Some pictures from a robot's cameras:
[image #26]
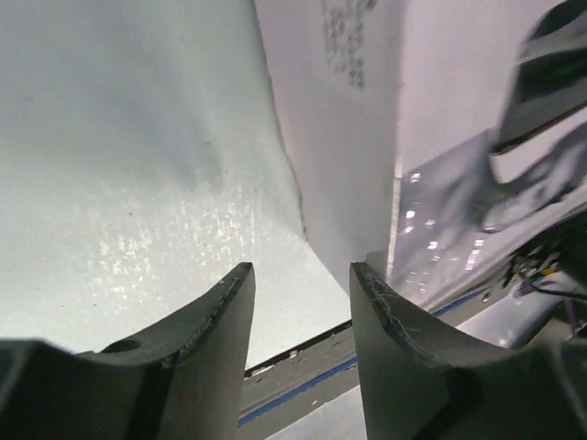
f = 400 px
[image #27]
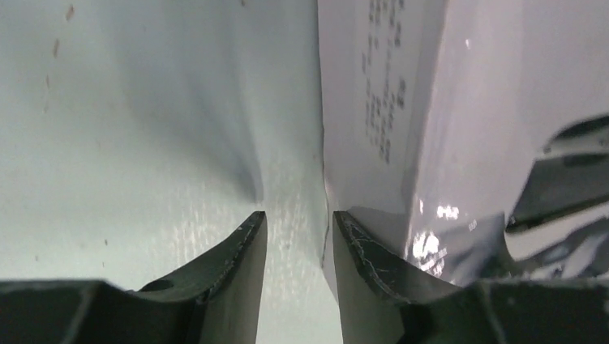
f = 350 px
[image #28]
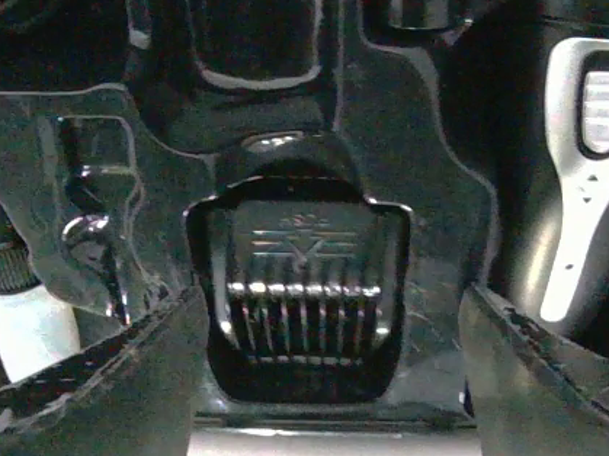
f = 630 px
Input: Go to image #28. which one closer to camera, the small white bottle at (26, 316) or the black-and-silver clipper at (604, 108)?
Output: black-and-silver clipper
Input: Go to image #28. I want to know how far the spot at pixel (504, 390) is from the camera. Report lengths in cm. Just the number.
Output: 10.8
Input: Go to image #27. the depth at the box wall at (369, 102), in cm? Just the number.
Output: 9.8
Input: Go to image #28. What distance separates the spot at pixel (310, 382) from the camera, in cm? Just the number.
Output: 17.2
